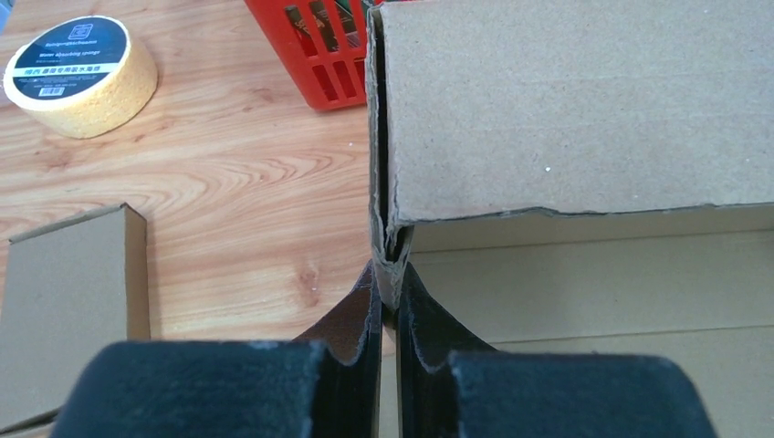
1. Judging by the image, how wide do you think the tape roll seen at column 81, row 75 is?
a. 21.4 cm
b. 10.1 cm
b
